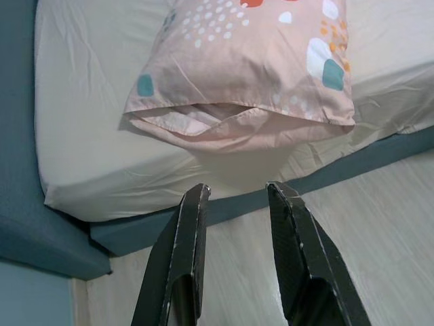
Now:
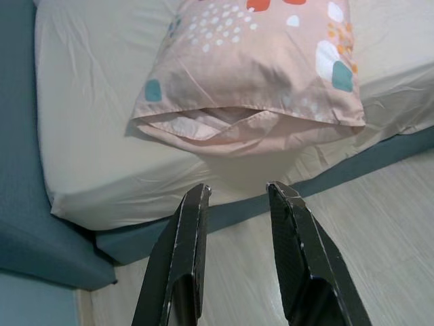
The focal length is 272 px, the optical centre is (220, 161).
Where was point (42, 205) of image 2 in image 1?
[36, 196]
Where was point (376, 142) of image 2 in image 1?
[373, 141]
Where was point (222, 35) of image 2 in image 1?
[214, 31]
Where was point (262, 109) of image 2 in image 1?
[252, 106]
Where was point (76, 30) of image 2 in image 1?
[75, 23]
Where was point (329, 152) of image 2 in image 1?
[324, 150]
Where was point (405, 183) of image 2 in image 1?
[403, 183]
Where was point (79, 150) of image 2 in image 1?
[73, 143]
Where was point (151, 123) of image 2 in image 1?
[143, 118]
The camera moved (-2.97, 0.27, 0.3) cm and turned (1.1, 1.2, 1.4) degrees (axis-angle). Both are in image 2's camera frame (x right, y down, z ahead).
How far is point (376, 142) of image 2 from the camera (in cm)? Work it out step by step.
Same point in image 1: (373, 141)
Lens distortion: small
Without the rotation = (373, 141) rotated by (-1.1, -1.2, -1.4) degrees = (365, 143)
Disparity in x = 365 − 376 = -11 px
Pixels from centre = 365 − 220 = 145 px
Depth = (focal length × move right − pixels from centre × move ahead) ÷ disparity = (272 × (-2.97) − 145 × 0.3) ÷ (-11) = (-807.84 − 43.5) ÷ (-11) = -851.34 ÷ (-11) = 77.4 cm
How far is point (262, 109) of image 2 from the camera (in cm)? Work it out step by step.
Same point in image 1: (252, 106)
Lens distortion: small
Without the rotation = (252, 106) rotated by (-1.1, -1.2, -1.4) degrees = (245, 111)
Disparity in x = 245 − 262 = -17 px
Pixels from centre = 245 − 220 = 25 px
Depth = (focal length × move right − pixels from centre × move ahead) ÷ disparity = (272 × (-2.97) − 25 × 0.3) ÷ (-17) = (-807.84 − 7.5) ÷ (-17) = -815.34 ÷ (-17) = 48.0 cm
